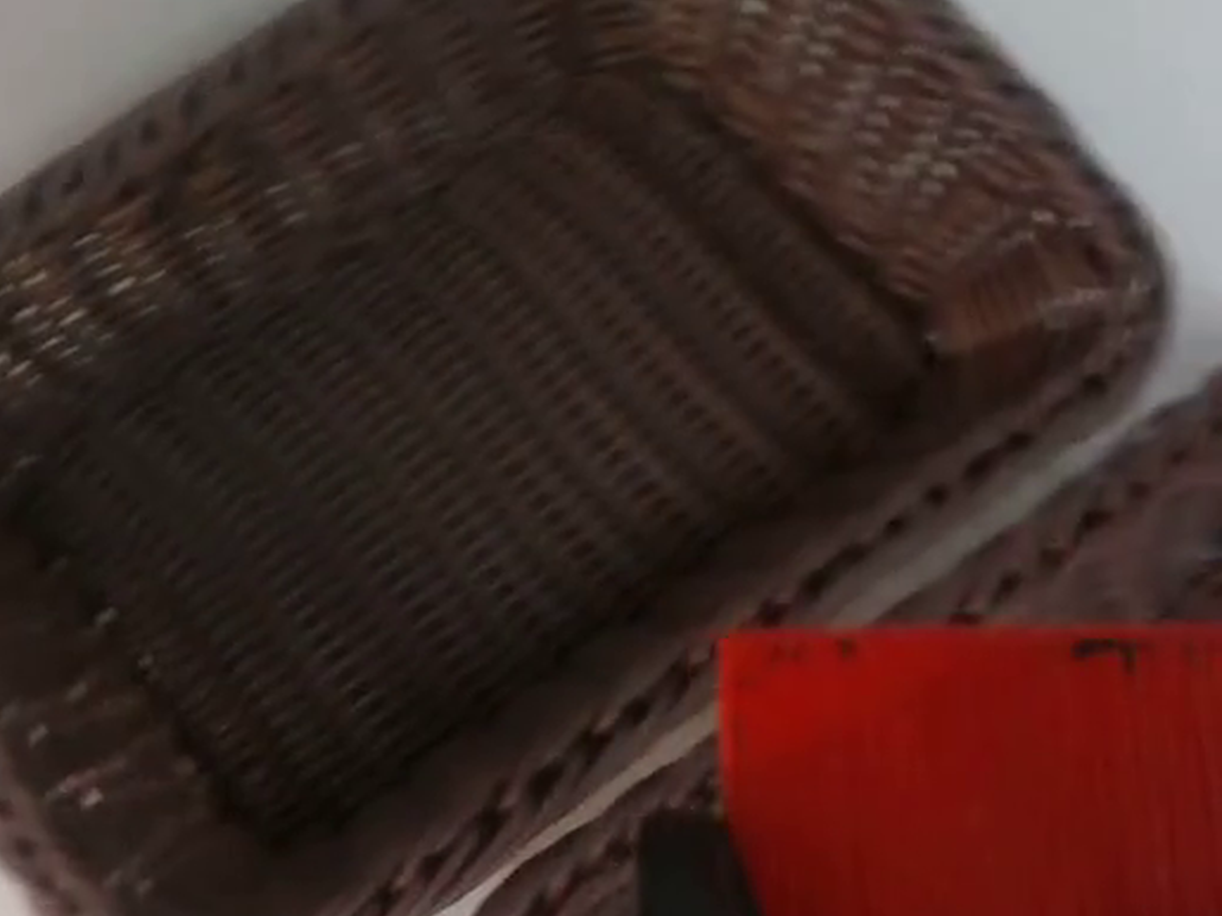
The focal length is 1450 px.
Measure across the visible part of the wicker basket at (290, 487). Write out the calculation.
Real size ≈ 18.9 cm
Edges: (233, 53), (689, 707)
Size in the image = √((689 - 233)² + (707 - 53)²) = 797 px
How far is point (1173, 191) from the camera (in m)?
0.404
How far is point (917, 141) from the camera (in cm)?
36.0
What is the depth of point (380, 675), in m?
0.370
